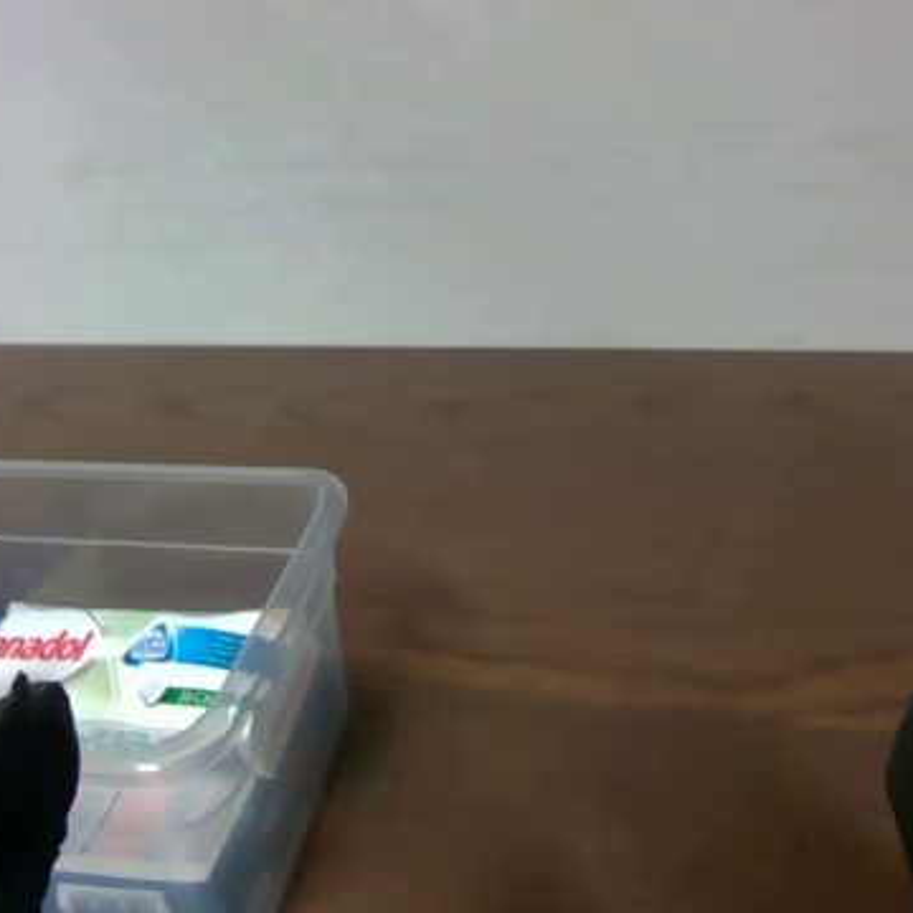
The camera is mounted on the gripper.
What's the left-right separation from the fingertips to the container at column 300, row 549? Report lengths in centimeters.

left: 5.8cm

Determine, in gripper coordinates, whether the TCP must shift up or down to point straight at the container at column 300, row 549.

down

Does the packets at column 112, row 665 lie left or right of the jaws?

left

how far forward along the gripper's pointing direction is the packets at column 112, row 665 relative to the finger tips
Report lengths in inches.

5.7in

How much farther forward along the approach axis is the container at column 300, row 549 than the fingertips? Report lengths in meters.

0.152m

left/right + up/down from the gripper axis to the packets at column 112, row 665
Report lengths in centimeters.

left: 12.3cm, down: 10.6cm

